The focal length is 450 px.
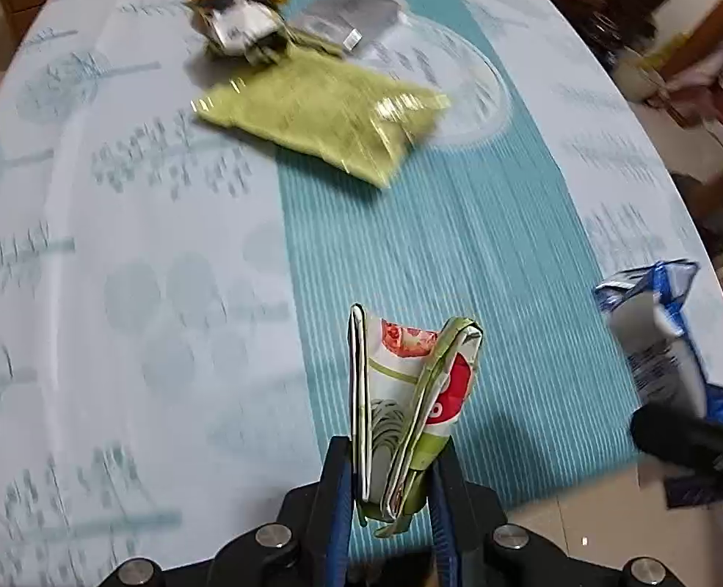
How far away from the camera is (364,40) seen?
0.35 meters

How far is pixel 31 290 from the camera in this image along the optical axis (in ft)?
0.72

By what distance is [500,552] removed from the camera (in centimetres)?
6.6

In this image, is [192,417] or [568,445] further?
[568,445]

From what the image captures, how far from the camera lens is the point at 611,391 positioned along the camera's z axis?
0.28 metres

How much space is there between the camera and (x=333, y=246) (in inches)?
10.79

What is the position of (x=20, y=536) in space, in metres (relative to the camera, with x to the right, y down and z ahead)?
(-0.186, 0.122, 0.163)

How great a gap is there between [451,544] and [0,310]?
0.28 m

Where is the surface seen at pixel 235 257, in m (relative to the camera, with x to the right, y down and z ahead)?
(-0.073, -0.022, 0.257)

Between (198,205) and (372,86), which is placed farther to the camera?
(372,86)

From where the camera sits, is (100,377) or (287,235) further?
(287,235)

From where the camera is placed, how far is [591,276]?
31.5 centimetres

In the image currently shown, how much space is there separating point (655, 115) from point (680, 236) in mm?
2091

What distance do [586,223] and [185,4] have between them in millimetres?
427

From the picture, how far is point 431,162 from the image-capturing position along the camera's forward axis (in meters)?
0.32

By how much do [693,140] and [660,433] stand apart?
2.62m

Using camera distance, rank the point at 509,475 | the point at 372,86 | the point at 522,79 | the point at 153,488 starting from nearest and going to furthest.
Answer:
1. the point at 153,488
2. the point at 509,475
3. the point at 372,86
4. the point at 522,79

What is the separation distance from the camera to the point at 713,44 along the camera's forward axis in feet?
4.59

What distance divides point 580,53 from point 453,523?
60.4 cm

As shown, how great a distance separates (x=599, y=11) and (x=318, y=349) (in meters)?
2.11

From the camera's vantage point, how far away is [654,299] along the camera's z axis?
0.13 m

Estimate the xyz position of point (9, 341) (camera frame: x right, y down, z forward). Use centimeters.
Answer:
(-20.6, 2.2, 20.4)

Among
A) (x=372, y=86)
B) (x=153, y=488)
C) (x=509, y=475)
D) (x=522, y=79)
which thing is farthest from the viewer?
(x=522, y=79)
